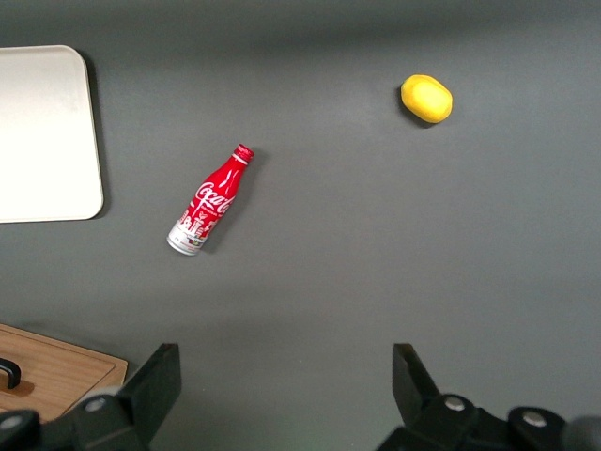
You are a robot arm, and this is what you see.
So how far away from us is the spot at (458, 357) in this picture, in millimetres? Approx. 618 millimetres.
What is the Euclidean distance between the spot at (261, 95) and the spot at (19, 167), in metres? Approx. 0.411 metres.
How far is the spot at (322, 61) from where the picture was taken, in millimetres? Approx. 551 millimetres.
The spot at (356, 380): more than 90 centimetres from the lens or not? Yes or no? No.
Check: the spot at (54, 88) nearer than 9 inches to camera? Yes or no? No.
